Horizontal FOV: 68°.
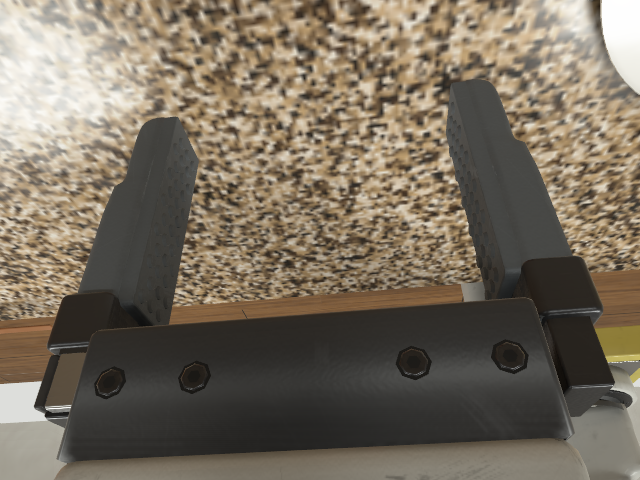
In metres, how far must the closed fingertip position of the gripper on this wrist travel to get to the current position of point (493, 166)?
0.049

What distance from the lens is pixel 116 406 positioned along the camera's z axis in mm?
68

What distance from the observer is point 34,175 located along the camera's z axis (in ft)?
1.187

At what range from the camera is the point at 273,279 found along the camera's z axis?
49.0 cm

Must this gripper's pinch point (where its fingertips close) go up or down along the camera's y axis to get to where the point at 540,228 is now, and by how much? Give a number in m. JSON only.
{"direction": "down", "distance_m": 0.029}

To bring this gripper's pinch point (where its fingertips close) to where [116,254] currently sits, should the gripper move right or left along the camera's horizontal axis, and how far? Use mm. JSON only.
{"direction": "left", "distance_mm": 40}

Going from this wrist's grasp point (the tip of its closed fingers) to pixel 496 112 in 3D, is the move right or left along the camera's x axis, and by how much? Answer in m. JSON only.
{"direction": "right", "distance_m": 0.041}

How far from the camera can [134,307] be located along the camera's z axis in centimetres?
9.3

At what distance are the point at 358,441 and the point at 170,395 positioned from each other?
2.7 cm

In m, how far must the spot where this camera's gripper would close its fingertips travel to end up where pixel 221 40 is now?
0.179

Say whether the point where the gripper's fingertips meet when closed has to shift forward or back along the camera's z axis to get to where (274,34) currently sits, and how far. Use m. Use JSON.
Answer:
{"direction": "forward", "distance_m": 0.146}

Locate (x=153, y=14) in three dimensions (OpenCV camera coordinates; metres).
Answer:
(-0.092, -0.124, 0.262)

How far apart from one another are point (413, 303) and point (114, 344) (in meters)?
2.495

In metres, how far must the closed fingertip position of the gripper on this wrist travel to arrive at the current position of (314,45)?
0.173

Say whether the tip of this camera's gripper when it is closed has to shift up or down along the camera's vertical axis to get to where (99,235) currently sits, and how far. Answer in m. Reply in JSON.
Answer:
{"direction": "down", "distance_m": 0.030}

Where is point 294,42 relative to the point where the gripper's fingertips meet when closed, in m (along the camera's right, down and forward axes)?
(-0.013, -0.084, 0.150)

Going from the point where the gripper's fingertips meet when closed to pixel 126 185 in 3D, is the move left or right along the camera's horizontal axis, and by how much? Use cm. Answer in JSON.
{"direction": "left", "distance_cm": 4.3}

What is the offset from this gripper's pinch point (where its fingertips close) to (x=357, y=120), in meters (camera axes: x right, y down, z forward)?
(0.027, -0.050, 0.197)

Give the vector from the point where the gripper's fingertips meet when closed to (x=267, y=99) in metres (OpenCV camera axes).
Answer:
(-0.033, -0.060, 0.182)
